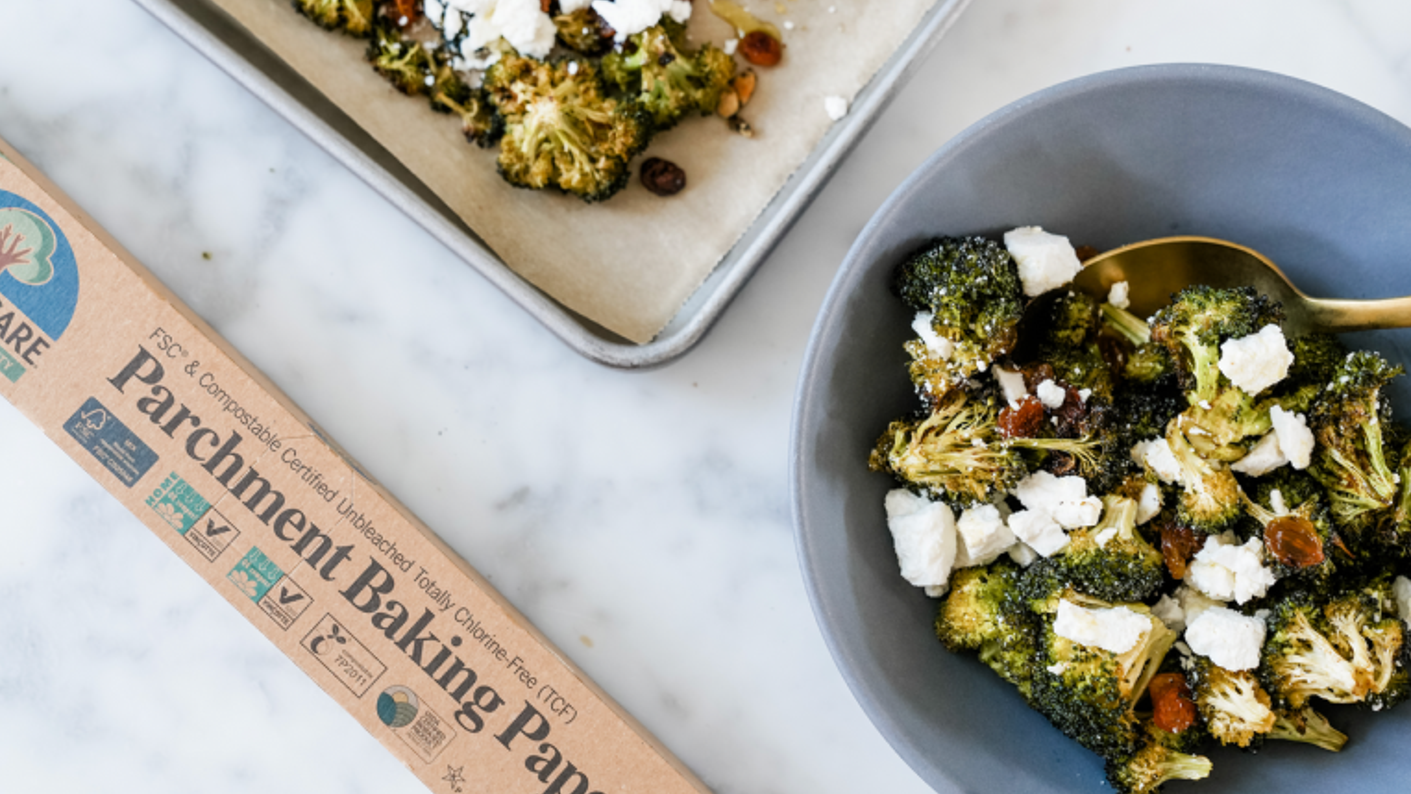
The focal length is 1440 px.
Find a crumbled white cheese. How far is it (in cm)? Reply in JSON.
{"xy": [921, 537], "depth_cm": 36.7}
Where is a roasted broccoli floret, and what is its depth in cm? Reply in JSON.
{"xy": [1356, 441], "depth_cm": 36.2}
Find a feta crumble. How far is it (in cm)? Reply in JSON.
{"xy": [1101, 626], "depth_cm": 35.8}
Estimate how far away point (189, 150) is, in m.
0.45
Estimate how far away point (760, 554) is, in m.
0.44
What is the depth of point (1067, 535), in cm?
36.8
